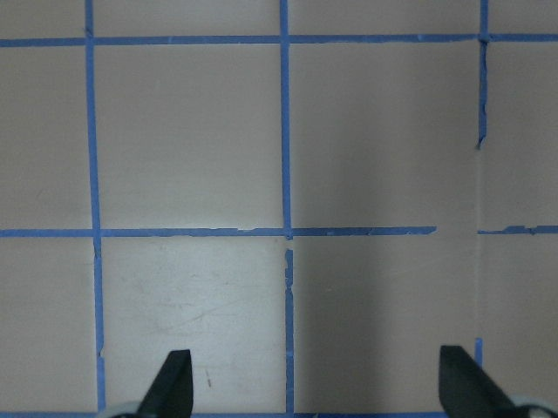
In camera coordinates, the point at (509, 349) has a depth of 0.515 meters.
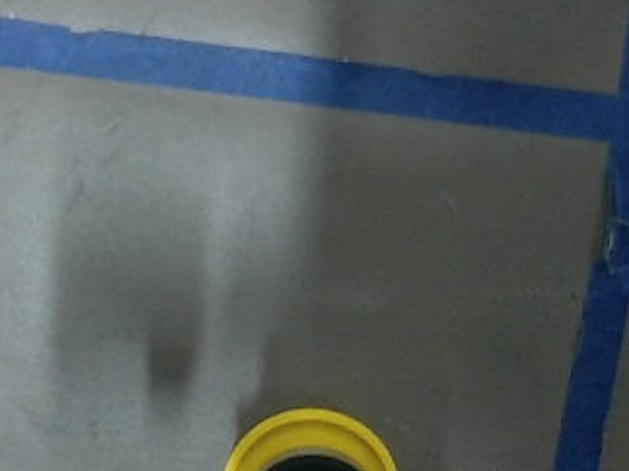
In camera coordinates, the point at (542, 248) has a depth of 0.197 meters.
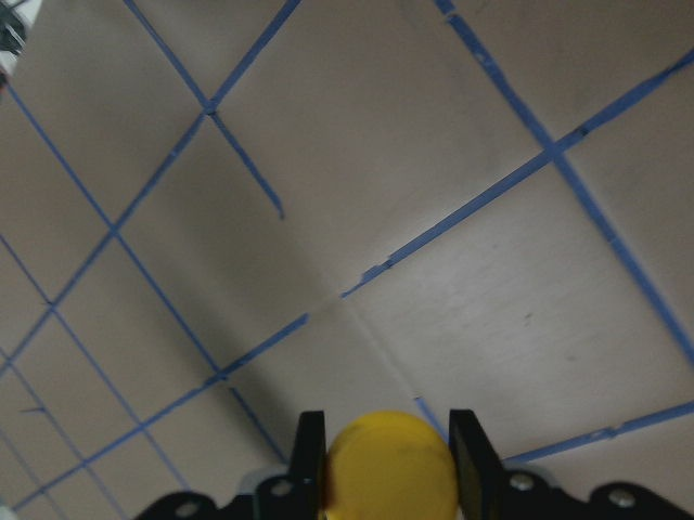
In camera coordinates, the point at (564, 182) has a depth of 0.397 meters.
